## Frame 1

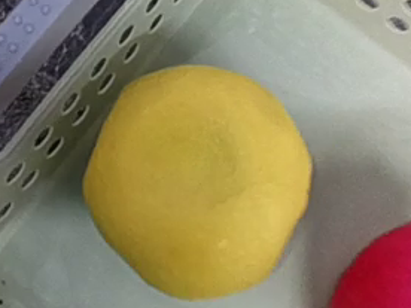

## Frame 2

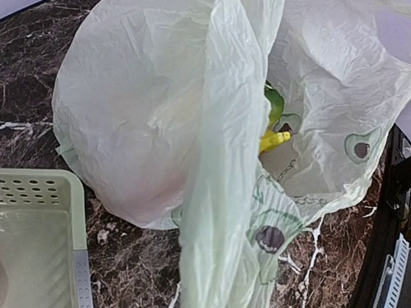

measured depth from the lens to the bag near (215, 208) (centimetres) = 8
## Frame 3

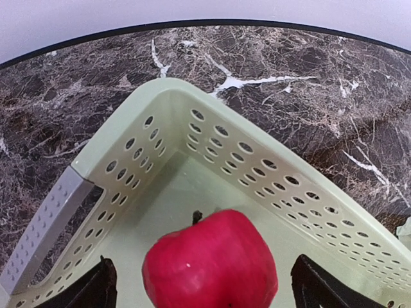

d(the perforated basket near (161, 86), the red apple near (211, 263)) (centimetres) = 8
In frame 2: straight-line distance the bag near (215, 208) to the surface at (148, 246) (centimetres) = 23
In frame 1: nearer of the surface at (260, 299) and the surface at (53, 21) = surface at (53, 21)
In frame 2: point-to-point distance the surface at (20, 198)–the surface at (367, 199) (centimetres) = 54
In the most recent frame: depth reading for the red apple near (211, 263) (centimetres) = 9
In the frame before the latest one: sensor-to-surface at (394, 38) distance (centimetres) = 53
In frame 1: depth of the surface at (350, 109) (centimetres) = 20
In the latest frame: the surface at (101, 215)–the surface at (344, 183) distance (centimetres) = 21
